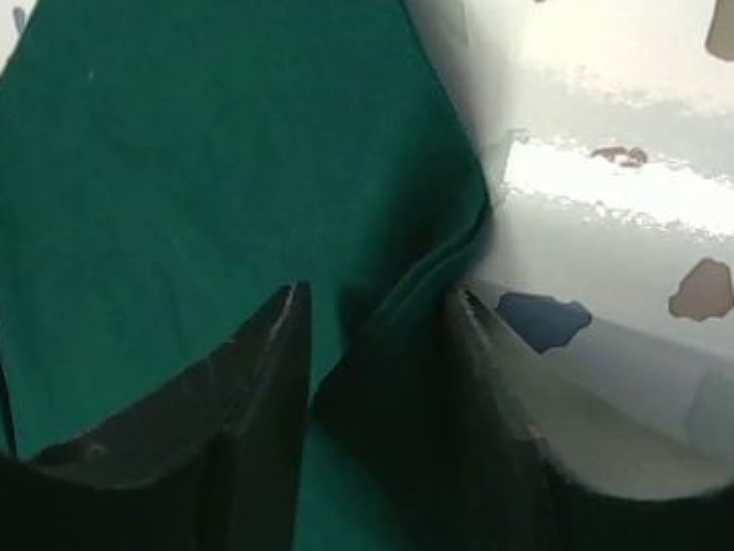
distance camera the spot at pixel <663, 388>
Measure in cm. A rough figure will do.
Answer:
around 13 centimeters
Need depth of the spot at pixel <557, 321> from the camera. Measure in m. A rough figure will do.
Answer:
around 0.14 meters
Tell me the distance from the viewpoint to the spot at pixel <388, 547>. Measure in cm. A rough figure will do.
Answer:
around 16 centimeters
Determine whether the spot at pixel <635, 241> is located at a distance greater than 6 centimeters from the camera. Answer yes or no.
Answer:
yes
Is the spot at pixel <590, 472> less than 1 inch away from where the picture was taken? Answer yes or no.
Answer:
no
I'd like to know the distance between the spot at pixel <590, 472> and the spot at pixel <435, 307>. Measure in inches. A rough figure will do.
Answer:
around 3 inches
